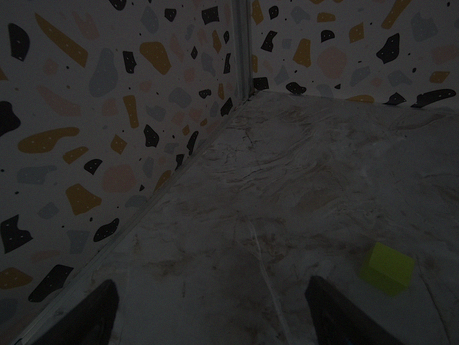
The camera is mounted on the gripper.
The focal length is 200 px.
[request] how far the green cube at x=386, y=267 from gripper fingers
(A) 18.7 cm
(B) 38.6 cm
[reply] (A)
